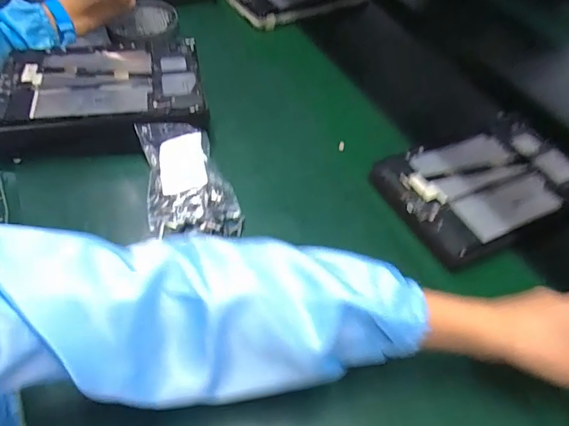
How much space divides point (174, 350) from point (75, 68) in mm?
439

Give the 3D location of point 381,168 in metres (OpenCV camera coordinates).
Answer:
(0.113, -0.053, 0.527)

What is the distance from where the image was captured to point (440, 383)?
38.6 cm

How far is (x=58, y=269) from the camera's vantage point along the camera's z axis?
0.760 ft

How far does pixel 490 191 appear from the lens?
52.1 centimetres

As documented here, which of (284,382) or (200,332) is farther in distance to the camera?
(284,382)

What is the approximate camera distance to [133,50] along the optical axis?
0.588 metres

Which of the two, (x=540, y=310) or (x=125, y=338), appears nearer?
(x=125, y=338)

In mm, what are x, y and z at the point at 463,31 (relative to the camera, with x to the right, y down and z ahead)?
(373, -381, 952)

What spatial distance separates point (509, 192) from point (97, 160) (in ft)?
1.600

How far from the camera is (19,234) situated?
0.781 feet

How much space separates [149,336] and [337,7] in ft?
2.437

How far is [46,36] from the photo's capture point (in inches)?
23.84

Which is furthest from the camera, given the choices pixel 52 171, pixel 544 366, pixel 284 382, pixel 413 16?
pixel 413 16

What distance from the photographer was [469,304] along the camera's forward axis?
334 millimetres

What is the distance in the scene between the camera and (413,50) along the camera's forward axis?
0.955 metres

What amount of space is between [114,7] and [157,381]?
581 mm

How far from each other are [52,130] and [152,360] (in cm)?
34.8

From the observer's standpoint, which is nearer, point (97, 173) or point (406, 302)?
point (406, 302)

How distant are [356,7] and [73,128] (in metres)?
0.589

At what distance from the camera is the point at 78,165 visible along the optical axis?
1.724ft

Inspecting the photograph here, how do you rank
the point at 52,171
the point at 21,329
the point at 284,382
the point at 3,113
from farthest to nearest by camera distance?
the point at 52,171 > the point at 3,113 > the point at 284,382 > the point at 21,329

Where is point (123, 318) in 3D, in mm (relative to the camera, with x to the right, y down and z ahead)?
(-90, 59, 242)
